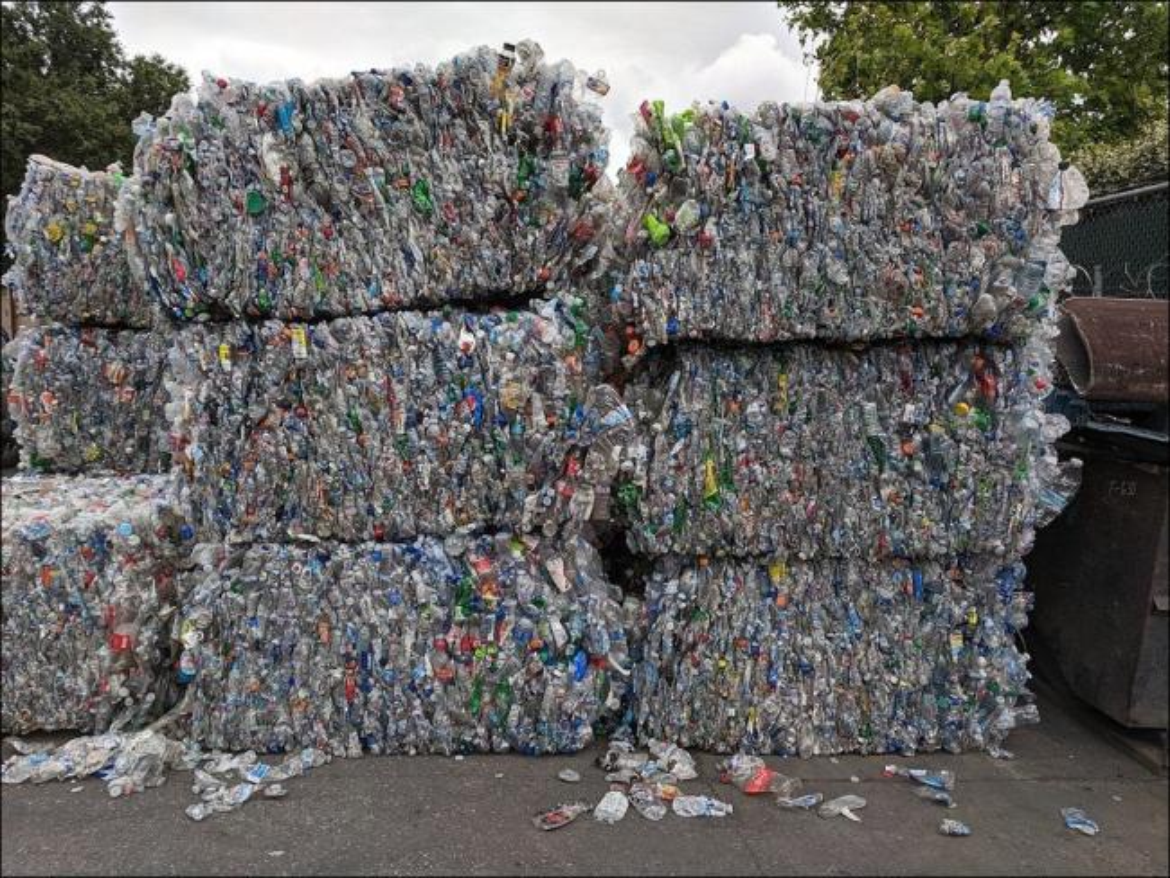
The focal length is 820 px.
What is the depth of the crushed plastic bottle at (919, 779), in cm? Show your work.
Edges: (883, 770), (954, 782)
Physical span ≈ 27.5 cm
Span in pixels = √((954 − 883)² + (782 − 770)²) = 72 px
Distance from the camera = focal length × physical span ÷ span in pixels = 820 × 27.5 ÷ 72 = 313.2 cm
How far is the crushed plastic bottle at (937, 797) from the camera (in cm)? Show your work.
Edges: (915, 790), (955, 804)
Physical span ≈ 15.5 cm
Span in pixels = √((955 − 915)² + (804 − 790)²) = 42 px
Distance from the camera = focal length × physical span ÷ span in pixels = 820 × 15.5 ÷ 42 = 302.6 cm
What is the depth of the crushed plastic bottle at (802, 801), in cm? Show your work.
Edges: (775, 803), (823, 800)
Physical span ≈ 17.2 cm
Span in pixels = √((823 − 775)² + (803 − 800)²) = 48 px
Distance from the camera = focal length × physical span ÷ span in pixels = 820 × 17.2 ÷ 48 = 293.8 cm
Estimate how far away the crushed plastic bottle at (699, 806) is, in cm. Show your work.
Edges: (671, 806), (732, 806)
Physical span ≈ 21.6 cm
Span in pixels = 732 − 671 = 61 px
Distance from the camera = focal length × physical span ÷ span in pixels = 820 × 21.6 ÷ 61 = 290.4 cm
